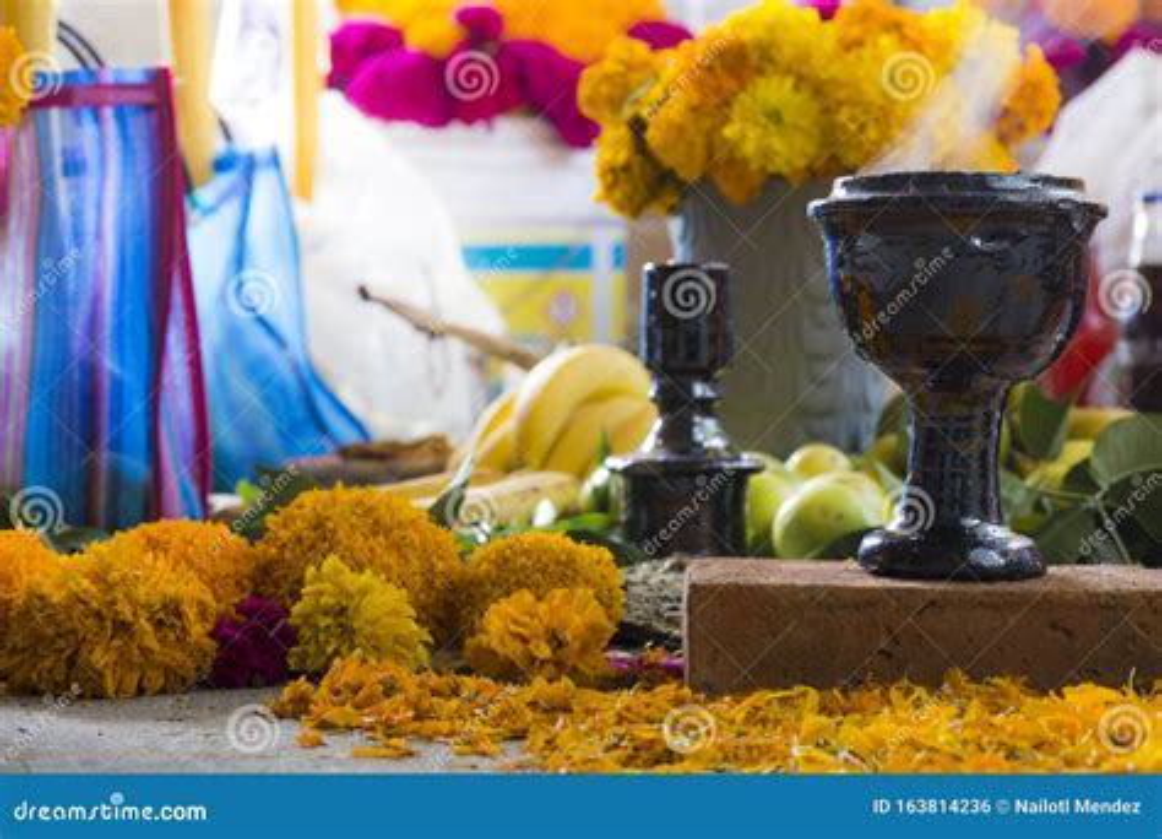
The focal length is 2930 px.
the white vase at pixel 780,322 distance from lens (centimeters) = 183
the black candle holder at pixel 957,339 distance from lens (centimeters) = 133
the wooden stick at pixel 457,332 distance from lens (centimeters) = 203
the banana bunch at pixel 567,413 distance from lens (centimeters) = 190
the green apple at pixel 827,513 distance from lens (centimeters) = 162
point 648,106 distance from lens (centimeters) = 185
